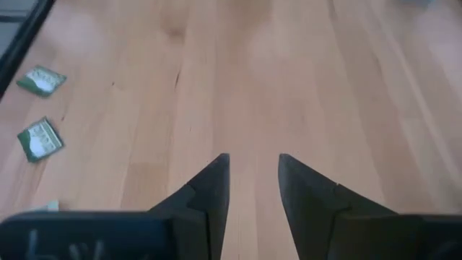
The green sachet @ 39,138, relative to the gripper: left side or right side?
Left, no doubt.

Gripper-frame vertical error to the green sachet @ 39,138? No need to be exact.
You'd move 2 in down.

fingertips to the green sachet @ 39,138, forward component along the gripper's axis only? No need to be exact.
6 in from the fingertips.

